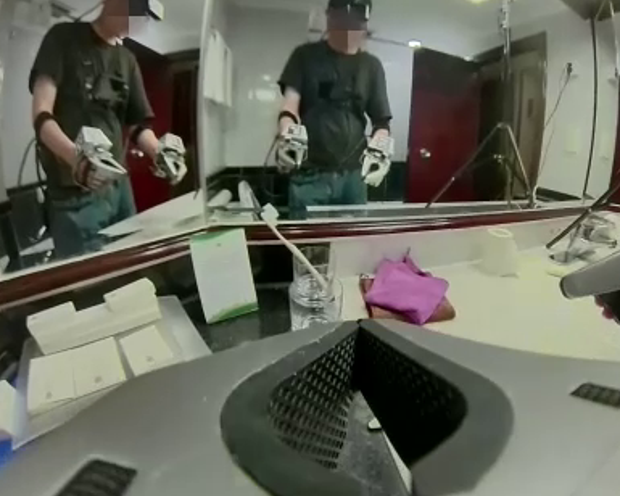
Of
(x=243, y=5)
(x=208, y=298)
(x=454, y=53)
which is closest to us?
(x=208, y=298)

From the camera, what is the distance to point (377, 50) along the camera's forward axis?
146.6 centimetres

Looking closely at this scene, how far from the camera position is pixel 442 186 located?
181.5cm

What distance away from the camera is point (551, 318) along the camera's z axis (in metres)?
0.328

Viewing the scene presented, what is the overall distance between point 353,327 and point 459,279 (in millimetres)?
507

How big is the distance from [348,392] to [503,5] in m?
1.347

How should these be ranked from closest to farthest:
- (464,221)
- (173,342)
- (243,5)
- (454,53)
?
(173,342) < (464,221) < (243,5) < (454,53)

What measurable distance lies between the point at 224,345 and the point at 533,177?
1.890 m

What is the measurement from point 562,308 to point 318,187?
96.9 centimetres

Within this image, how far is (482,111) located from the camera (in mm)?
1563

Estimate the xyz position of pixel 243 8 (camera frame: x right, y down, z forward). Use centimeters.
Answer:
(-57.3, -167.7, 124.9)

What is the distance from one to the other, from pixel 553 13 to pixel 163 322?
2.356 meters

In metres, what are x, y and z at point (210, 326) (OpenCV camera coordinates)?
(-0.168, 0.133, 0.407)

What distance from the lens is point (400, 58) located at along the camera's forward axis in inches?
57.91

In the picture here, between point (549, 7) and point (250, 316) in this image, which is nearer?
point (250, 316)

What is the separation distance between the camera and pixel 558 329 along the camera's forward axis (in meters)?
0.300

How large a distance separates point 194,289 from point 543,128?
1.974 meters

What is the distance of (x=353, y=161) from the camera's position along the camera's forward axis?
1032 mm

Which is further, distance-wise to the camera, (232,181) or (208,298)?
(232,181)

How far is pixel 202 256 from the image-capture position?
39.9cm

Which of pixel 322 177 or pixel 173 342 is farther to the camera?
pixel 322 177

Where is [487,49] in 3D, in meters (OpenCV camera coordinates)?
(1.501, -1.702, 1.299)

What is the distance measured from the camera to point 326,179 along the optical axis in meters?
1.060
